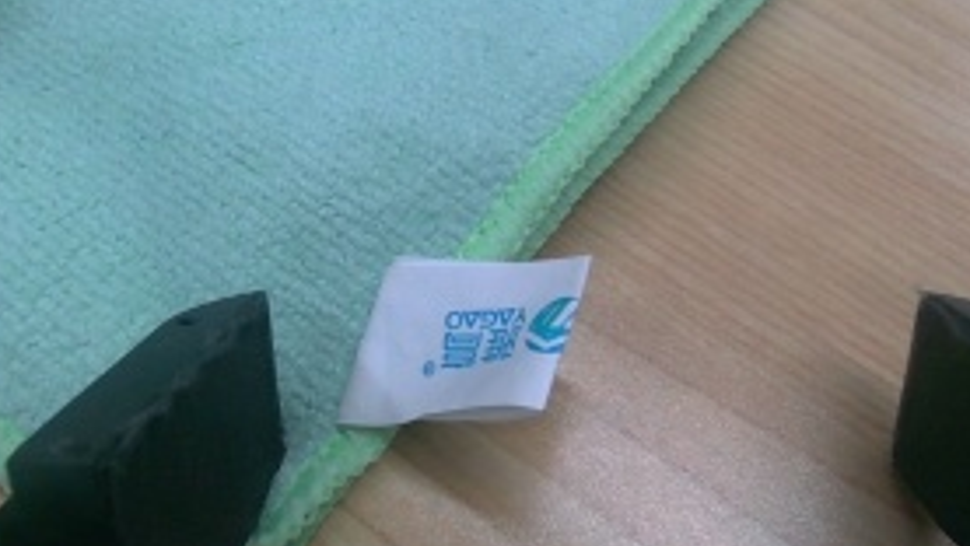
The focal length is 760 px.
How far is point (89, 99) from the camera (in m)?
0.11
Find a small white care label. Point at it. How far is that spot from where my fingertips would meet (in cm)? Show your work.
Where the fingertips would meet: pixel (580, 334), depth ≈ 11.2 cm
Small white care label: pixel (474, 316), depth ≈ 9.0 cm
Ahead = object depth - fingertip depth = 9.0 - 11.2 = -2.2 cm
Right of the fingertips ≈ -1.4 cm
Down from the fingertips ≈ -0.3 cm
Distance = sqrt(ahead^2 + right^2 + down^2) = sqrt((-2.2)^2 + (-1.4)^2 + (-0.3)^2) = 2.6 cm
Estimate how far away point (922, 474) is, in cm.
9.0
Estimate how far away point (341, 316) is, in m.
0.09
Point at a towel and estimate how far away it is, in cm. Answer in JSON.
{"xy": [302, 71], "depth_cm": 12.5}
